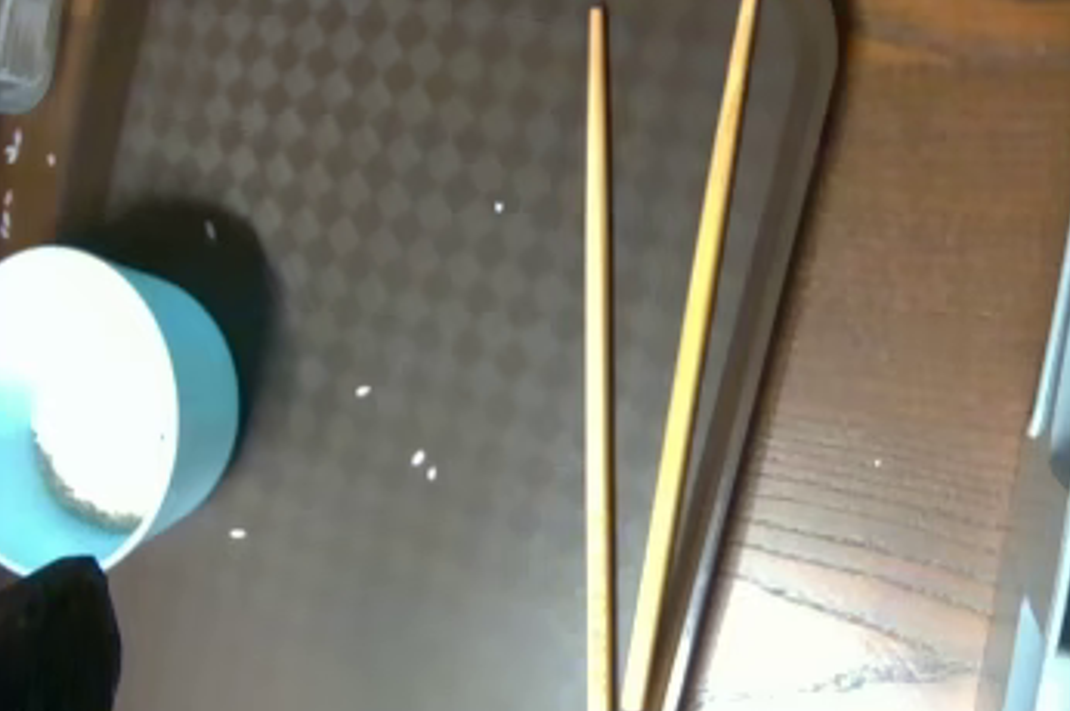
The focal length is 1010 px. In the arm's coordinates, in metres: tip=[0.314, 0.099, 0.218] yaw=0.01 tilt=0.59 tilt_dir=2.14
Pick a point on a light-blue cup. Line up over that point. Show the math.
Light-blue cup: pixel (63, 307)
Spot straight below the gripper: (889, 426)
Offset right in the image ~ -0.315 m
Offset up in the image ~ 0.037 m
Image right, in the arm's axes = (cos(yaw), sin(yaw)) = (cos(0.01), sin(0.01)) = (1.000, 0.010)
Image up, in the arm's axes = (-sin(yaw), cos(yaw)) = (-0.010, 1.000)
Move = offset right * image right + offset up * image up = -0.315 * (1.000, 0.010) + 0.037 * (-0.010, 1.000) = (-0.315, 0.034) m
New position = tip + move = (0.314, 0.099) + (-0.315, 0.034) = (-0.001, 0.133) m
Distance to move = sqrt((-0.315)**2 + 0.034**2) = 0.317 m
Already lined up (within 0.02 m)? 0.317 >= 0.02, so no
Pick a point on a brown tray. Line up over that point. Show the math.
Brown tray: pixel (335, 91)
Spot straight below the gripper: (889, 426)
Offset right in the image ~ -0.202 m
Offset up in the image ~ 0.119 m
Image right, in the arm's axes = (cos(yaw), sin(yaw)) = (cos(0.01), sin(0.01)) = (1.000, 0.010)
Image up, in the arm's axes = (-sin(yaw), cos(yaw)) = (-0.010, 1.000)
Move = offset right * image right + offset up * image up = -0.202 * (1.000, 0.010) + 0.119 * (-0.010, 1.000) = (-0.203, 0.117) m
New position = tip + move = (0.314, 0.099) + (-0.203, 0.117) = (0.111, 0.216) m
Distance to move = sqrt((-0.203)**2 + 0.117**2) = 0.234 m
Already lined up (within 0.02 m)? 0.234 >= 0.02, so no
